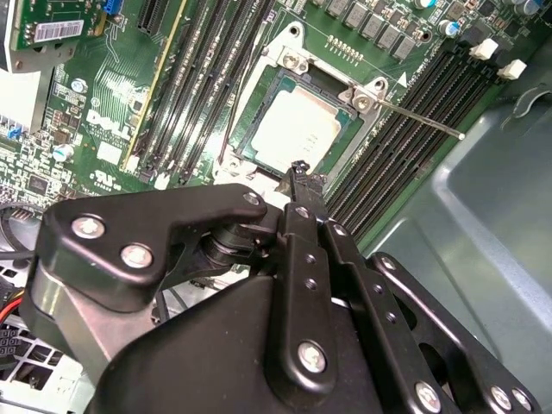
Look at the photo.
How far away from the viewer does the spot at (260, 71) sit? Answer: 0.187m
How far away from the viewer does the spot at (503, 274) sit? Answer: 0.148m
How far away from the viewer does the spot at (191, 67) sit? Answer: 0.184m
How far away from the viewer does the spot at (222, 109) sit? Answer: 0.197m
